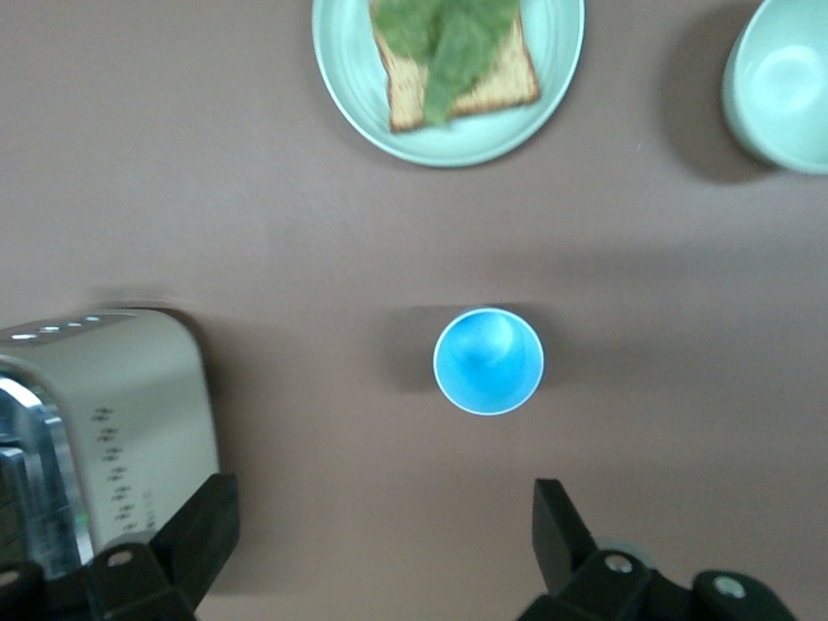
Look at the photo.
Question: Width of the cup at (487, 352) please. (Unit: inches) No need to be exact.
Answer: Roughly 3 in.

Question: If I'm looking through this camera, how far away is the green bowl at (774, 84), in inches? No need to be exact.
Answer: Its depth is about 15 in.

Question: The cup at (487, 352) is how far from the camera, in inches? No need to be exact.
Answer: Looks like 17 in.

